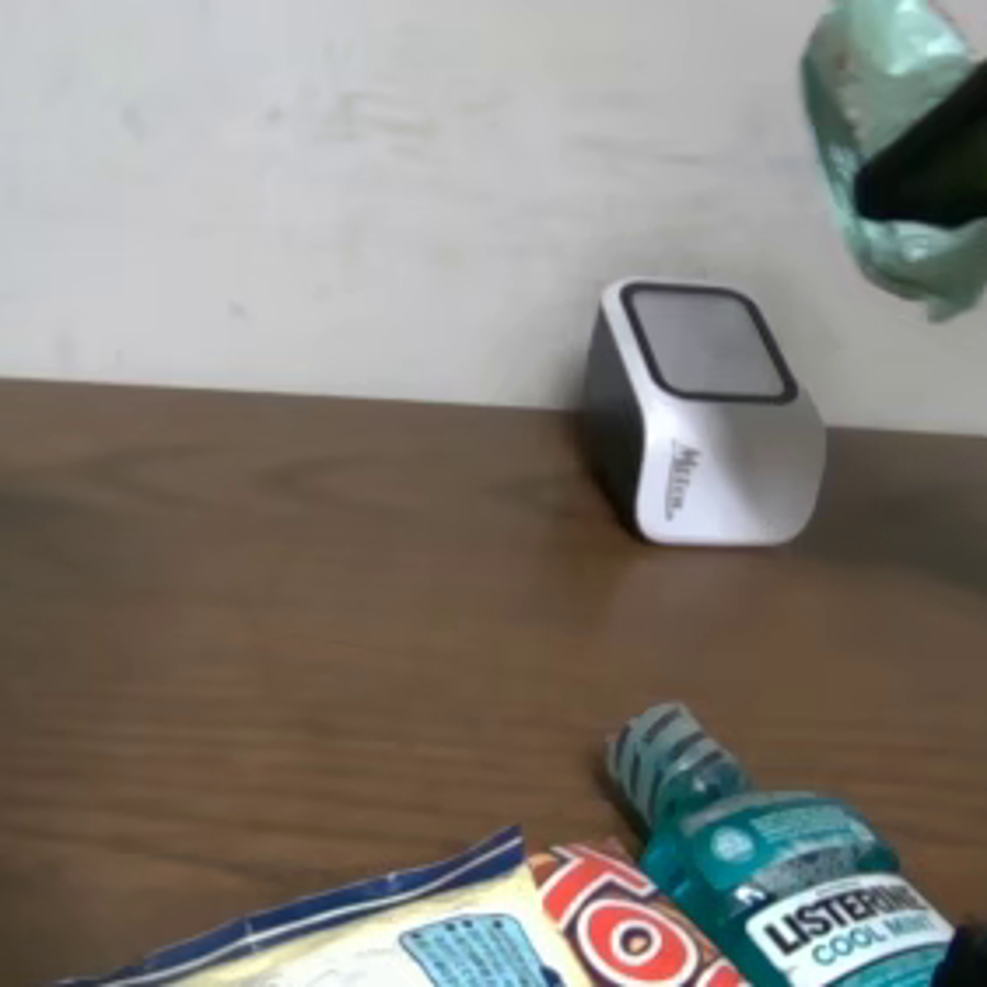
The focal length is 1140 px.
To find the scanner in a copy of this photo rotated 180 degrees, should you look on the left or right?
[A] left
[B] right
[A] left
If a lamp at the camera lit two equally pale objects, which would get less light, the mouthwash bottle near (x=824, y=971) or the scanner?
[A] the scanner
[B] the mouthwash bottle
[A] the scanner
In a depth image where larger numbers mean farther from the camera, which would have the larger value, the scanner or the mouthwash bottle near (x=824, y=971)?
[A] the mouthwash bottle
[B] the scanner
[B] the scanner
